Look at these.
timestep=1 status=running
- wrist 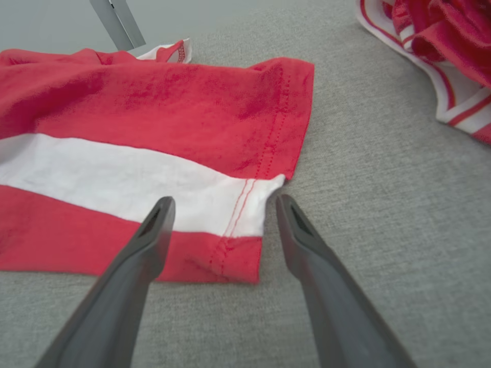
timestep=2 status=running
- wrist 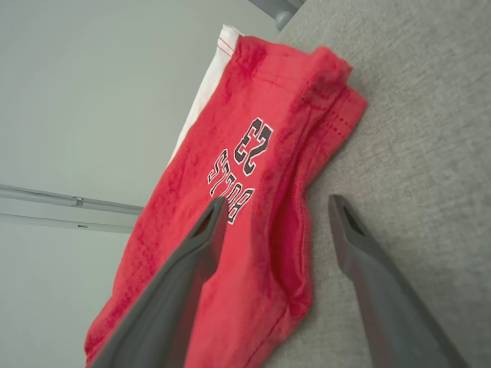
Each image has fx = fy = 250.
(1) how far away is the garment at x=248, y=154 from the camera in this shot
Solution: Its depth is about 0.159 m.
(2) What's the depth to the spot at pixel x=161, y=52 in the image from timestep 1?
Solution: Close to 0.206 m.
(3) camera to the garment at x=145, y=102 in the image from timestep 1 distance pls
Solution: 0.152 m from the camera.
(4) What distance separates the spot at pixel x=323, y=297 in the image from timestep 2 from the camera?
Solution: I'd estimate 0.104 m.
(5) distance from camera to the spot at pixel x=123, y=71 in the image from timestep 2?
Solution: That's 0.587 m.
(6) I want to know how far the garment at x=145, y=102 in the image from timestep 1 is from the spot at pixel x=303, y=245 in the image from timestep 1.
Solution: 0.127 m
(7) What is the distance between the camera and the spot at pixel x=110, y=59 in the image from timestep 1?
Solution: The depth is 0.217 m.
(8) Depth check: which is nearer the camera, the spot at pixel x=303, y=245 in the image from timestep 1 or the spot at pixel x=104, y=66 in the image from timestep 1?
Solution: The spot at pixel x=303, y=245 in the image from timestep 1, by the look of it.
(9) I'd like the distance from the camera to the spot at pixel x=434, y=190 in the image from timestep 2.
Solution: Somewhere near 0.076 m.
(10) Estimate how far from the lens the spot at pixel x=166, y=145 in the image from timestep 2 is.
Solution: The camera is 0.843 m from the spot at pixel x=166, y=145 in the image from timestep 2.
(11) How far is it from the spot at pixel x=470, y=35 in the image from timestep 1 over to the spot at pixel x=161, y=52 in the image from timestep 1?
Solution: Looks like 0.198 m.
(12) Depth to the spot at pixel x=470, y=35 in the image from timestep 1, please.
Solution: 0.114 m from the camera.
